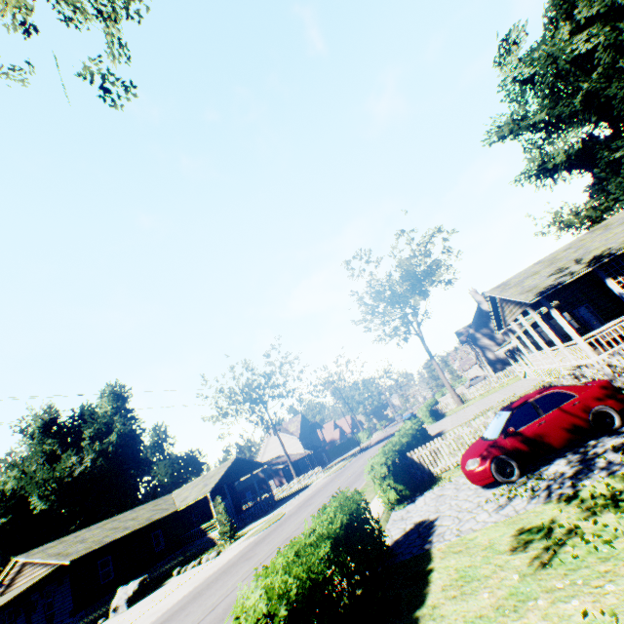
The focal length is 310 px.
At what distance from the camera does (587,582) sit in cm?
432

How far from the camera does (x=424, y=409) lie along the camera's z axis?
34.1 metres

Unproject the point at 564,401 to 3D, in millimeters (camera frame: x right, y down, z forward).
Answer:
(7289, 2580, 9023)

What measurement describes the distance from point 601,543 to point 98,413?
56367 millimetres

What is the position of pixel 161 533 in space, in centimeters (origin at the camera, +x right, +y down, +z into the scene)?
(-1448, 2133, 3000)

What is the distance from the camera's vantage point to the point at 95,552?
81.9ft

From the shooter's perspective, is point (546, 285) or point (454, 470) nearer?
point (454, 470)

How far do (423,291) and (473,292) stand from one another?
823cm

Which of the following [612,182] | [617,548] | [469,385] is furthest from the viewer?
[469,385]

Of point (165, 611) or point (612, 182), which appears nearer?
point (165, 611)

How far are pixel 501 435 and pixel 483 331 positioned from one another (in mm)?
39279

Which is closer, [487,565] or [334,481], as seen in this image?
[487,565]

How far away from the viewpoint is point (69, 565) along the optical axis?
76.3 ft

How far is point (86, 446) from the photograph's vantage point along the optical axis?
140 feet

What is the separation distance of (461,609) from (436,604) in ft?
1.93

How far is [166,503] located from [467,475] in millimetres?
35944

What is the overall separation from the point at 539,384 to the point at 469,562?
20805 mm

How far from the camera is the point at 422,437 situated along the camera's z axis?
21.4 metres

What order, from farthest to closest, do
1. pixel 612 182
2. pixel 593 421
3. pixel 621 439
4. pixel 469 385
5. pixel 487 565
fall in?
pixel 469 385, pixel 612 182, pixel 593 421, pixel 621 439, pixel 487 565

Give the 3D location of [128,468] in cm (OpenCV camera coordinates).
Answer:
(-3142, 2676, 5334)

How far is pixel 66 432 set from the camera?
4550 centimetres

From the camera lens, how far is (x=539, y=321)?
16672 mm

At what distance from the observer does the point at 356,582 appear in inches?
242
